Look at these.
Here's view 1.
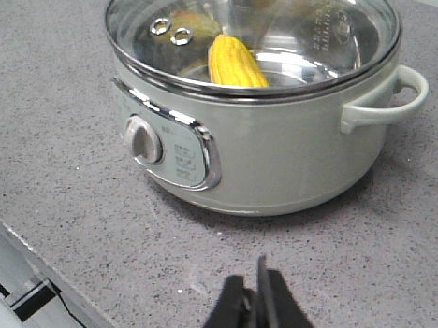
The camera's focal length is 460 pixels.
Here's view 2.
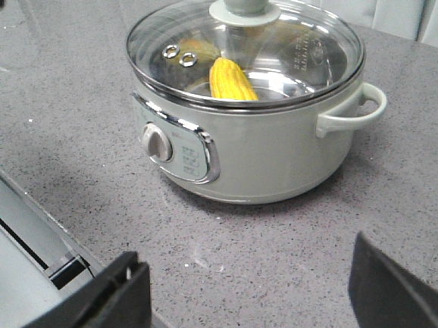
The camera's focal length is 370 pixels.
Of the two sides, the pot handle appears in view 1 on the right.
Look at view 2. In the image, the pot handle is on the right.
